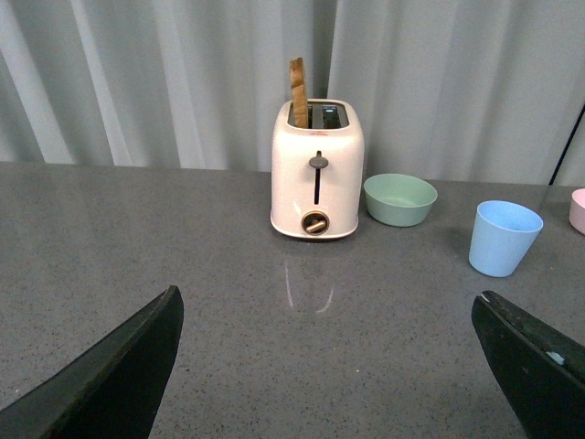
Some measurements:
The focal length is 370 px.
L/R offset to the small pale fleck @ column 554, row 356 from the tips? (Unit: metres) Return JSON. Positive means right.
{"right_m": 0.044}
